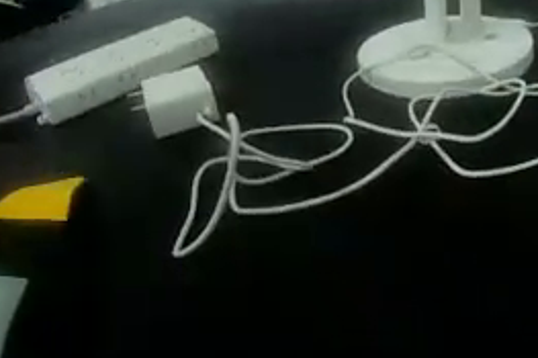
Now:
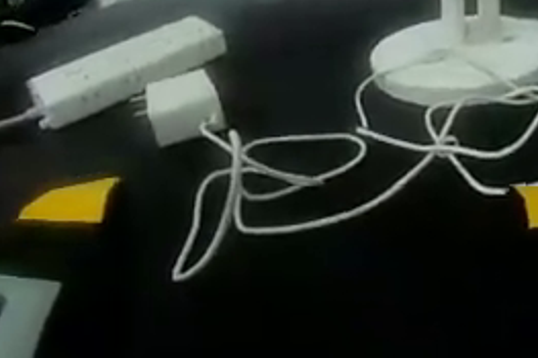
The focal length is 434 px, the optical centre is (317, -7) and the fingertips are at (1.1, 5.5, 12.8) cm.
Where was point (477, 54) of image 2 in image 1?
[459, 50]
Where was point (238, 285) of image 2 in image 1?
[234, 260]
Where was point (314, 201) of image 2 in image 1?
[304, 184]
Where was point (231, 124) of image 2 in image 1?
[228, 113]
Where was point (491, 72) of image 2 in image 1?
[473, 67]
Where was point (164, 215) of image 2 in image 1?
[160, 201]
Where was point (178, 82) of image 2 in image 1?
[175, 77]
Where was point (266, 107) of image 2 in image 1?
[255, 100]
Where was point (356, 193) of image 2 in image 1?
[344, 175]
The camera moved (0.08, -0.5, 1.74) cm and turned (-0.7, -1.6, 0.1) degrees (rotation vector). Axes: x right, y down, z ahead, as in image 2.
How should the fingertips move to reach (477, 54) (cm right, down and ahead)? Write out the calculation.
Same point in image 1: (459, 50)
Lens distortion: small
Without the rotation = (459, 50) rotated by (0.7, 1.6, -0.1) degrees = (472, 45)
Parallax in y = 45 - 54 = -9 px, too small to triangulate
Depth by eye ≈ 30.9 cm
Right of the camera ≈ 12.0 cm
Down from the camera ≈ 4.6 cm
Offset = (right, down, depth) - fingertips = (12.0, 4.6, 30.9) - (1.1, 5.5, 12.8) = (10.9, -0.9, 18.1) cm
Would closing now pinch that exact spot? no
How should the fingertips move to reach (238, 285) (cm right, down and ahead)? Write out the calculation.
Same point in image 1: (234, 260)
Lens distortion: too large to triangulate
Depth by eye ≈ 15.1 cm
Right of the camera ≈ -3.4 cm
Down from the camera ≈ 12.4 cm
Offset = (right, down, depth) - fingertips = (-3.4, 12.4, 15.1) - (1.1, 5.5, 12.8) = (-4.5, 6.9, 2.3) cm
Would closing now pinch that exact spot? no
